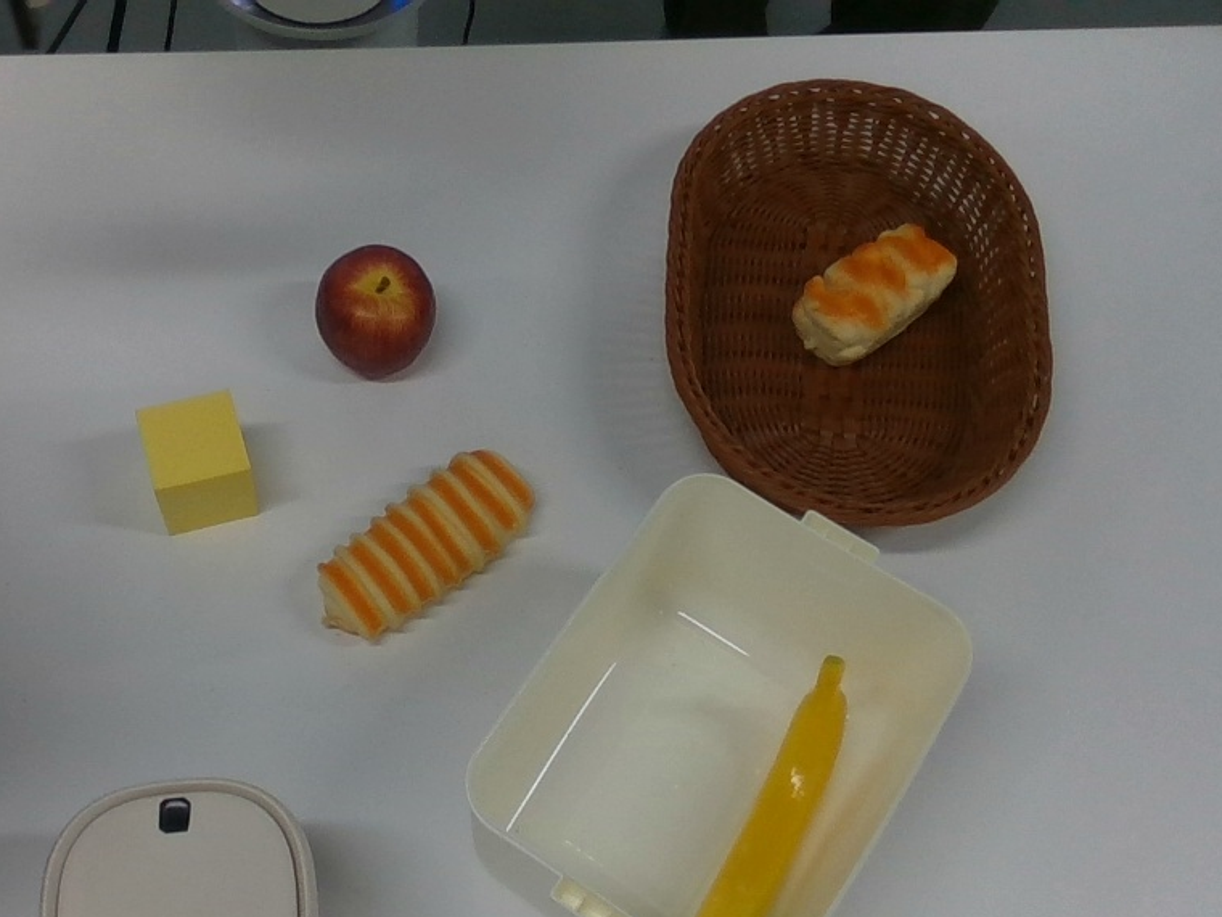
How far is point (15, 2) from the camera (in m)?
0.661
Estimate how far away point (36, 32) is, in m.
0.684
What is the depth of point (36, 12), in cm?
67.2
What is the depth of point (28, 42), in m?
0.684
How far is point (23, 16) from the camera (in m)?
0.669
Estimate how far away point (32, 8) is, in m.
0.669
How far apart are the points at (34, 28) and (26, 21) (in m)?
0.009
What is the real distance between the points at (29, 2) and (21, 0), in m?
0.008
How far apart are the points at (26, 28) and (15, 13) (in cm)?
1.0
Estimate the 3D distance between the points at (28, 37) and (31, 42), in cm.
0.3
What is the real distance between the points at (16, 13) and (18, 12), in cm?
0.1
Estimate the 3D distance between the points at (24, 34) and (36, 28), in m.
0.006
